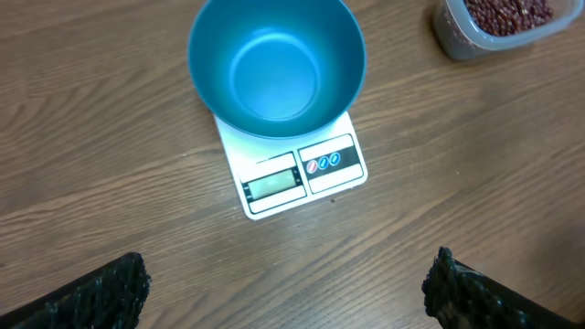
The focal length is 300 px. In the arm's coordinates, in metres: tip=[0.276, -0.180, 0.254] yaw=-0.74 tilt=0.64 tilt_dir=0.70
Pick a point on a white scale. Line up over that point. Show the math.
White scale: at (289, 172)
Spot straight below the gripper: (270, 232)
Error right in the image: about 0.019 m
Error up in the image: about 0.069 m
Image right, in the arm's axes = (cos(yaw), sin(yaw)) = (cos(-0.74), sin(-0.74)) = (0.738, -0.674)
Image up, in the arm's axes = (-sin(yaw), cos(yaw)) = (0.674, 0.738)
Move = error right * image right + error up * image up = 0.019 * (0.738, -0.674) + 0.069 * (0.674, 0.738) = (0.061, 0.038) m
New position = tip + move = (0.276, -0.180) + (0.061, 0.038) = (0.337, -0.142) m
Length of the move = sqrt(0.061^2 + 0.038^2) = 0.072 m
Lined up already (within 0.02 m)? 0.072 >= 0.02, so no
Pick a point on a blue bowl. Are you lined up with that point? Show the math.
Blue bowl: at (277, 59)
Spot straight below the gripper: (270, 232)
Error right in the image: about 0.003 m
Error up in the image: about 0.196 m
Image right, in the arm's axes = (cos(yaw), sin(yaw)) = (cos(-0.74), sin(-0.74)) = (0.738, -0.674)
Image up, in the arm's axes = (-sin(yaw), cos(yaw)) = (0.674, 0.738)
Move = error right * image right + error up * image up = 0.003 * (0.738, -0.674) + 0.196 * (0.674, 0.738) = (0.134, 0.143) m
New position = tip + move = (0.276, -0.180) + (0.134, 0.143) = (0.410, -0.037) m
Length of the move = sqrt(0.134^2 + 0.143^2) = 0.196 m
Lined up (within 0.02 m)? 0.196 >= 0.02, so no
